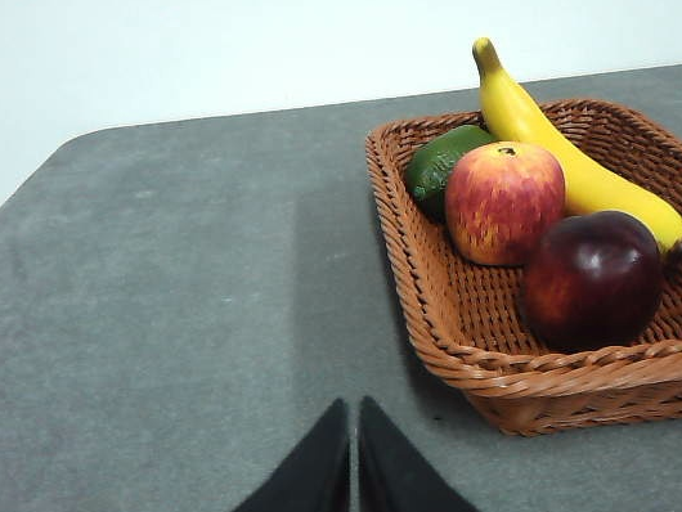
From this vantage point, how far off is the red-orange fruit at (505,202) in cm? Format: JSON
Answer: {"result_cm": 32.6}
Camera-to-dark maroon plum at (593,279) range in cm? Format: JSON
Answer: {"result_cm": 26.1}
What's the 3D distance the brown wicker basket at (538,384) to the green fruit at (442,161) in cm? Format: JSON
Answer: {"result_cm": 21.4}
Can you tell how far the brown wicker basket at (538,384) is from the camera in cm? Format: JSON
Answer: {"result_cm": 20.9}
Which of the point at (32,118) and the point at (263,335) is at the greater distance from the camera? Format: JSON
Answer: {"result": "point at (32,118)"}
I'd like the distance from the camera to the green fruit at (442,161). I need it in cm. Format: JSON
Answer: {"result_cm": 39.2}
